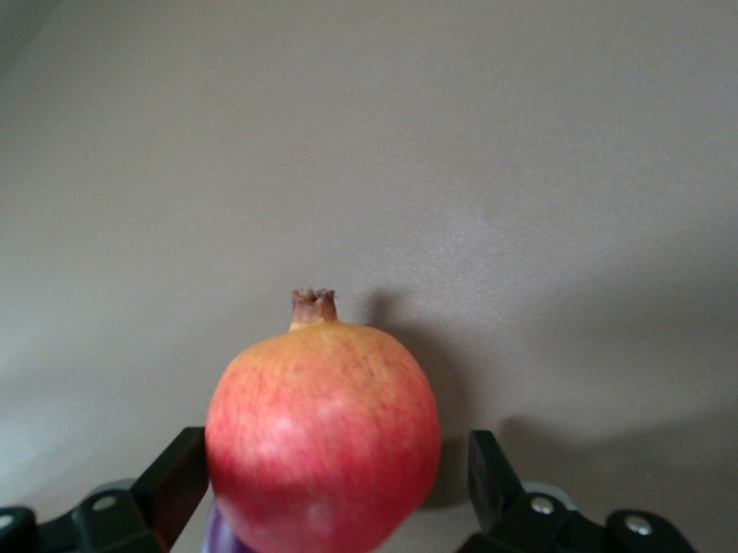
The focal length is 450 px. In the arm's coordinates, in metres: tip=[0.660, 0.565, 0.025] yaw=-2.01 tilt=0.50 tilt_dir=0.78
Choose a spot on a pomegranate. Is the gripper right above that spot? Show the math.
Pomegranate: at (324, 429)
Going straight down, the gripper lands at: (342, 440)
Offset right in the picture ≈ 0.019 m, after correcting for the viewing angle (in raw pixels, the point is left of the landing spot)
Offset up in the picture ≈ 0.017 m
Picture right, in the arm's axes = (cos(yaw), sin(yaw)) = (cos(-2.01), sin(-2.01)) = (-0.425, -0.905)
Picture up, in the arm's axes = (-sin(yaw), cos(yaw)) = (0.905, -0.425)
Move = offset right × picture right + offset up × picture up = 0.019 × (-0.425, -0.905) + 0.017 × (0.905, -0.425) = (0.007, -0.024) m
Target = tip + move = (0.660, 0.565) + (0.007, -0.024) = (0.667, 0.541) m
Length of the move = √(0.007² + (-0.024)²) = 0.025 m
Lined up (within 0.02 m)? 0.025 ≥ 0.02, so no
